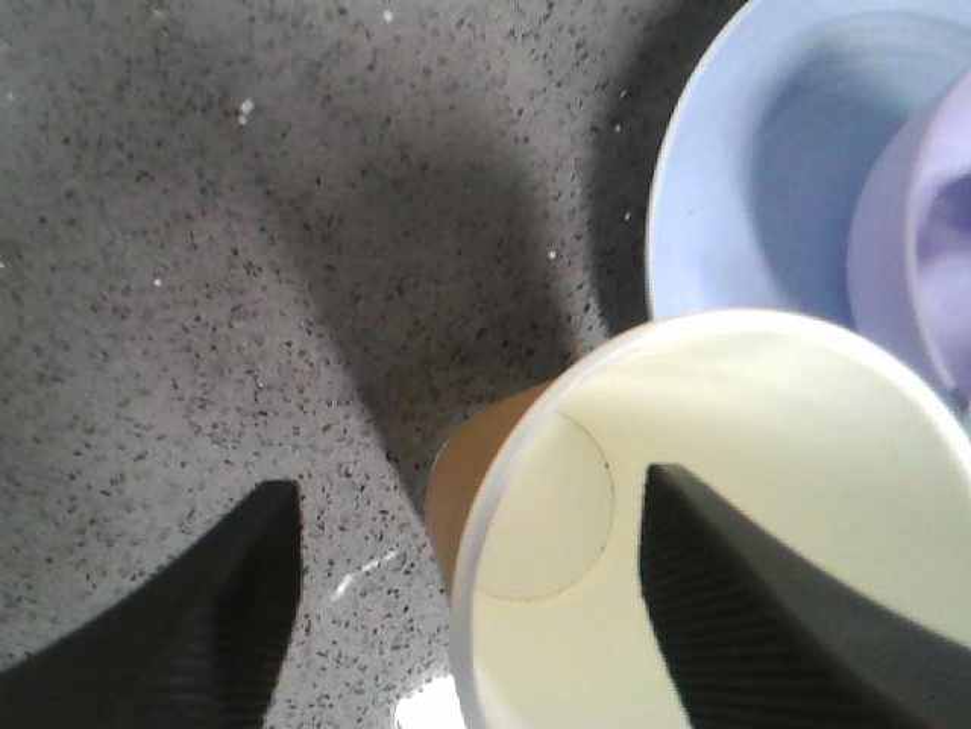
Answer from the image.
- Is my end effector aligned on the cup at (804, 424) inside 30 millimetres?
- No
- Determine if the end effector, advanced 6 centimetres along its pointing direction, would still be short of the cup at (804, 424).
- No
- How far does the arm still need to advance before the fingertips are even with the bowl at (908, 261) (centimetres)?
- 9.0 centimetres
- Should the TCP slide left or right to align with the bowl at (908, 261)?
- Right
